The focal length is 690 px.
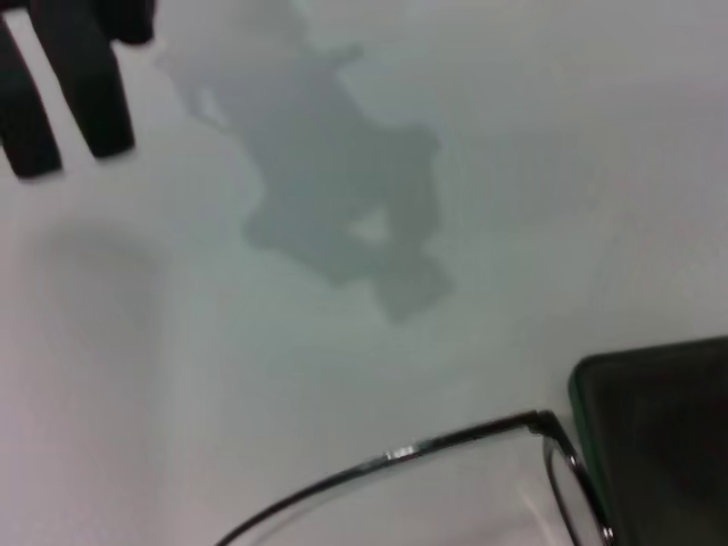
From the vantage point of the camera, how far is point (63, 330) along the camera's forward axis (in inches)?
10.41

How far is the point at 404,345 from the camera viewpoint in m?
0.252

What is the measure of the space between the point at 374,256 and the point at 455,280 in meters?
0.033

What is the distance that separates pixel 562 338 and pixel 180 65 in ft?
0.671

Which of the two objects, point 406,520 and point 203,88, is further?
point 203,88

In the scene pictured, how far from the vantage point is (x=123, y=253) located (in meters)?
0.276

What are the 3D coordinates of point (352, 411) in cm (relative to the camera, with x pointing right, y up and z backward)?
(-0.7, -4.8, -24.4)

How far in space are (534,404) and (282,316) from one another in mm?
97

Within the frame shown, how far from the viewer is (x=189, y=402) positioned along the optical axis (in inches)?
9.82

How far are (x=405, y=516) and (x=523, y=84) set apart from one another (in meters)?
0.182

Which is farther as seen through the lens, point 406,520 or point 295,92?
point 295,92

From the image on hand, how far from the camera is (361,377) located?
24.9cm

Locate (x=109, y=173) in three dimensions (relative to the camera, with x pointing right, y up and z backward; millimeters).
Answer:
(-110, 43, -293)

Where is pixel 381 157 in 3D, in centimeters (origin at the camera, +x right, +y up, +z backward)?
(0.4, 4.9, -28.5)

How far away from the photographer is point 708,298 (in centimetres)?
25.2

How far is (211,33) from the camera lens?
1.053 feet

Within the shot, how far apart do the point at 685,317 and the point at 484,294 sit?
71 mm

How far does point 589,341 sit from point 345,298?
0.297ft

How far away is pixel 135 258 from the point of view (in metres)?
0.275

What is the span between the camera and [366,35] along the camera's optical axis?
316 mm
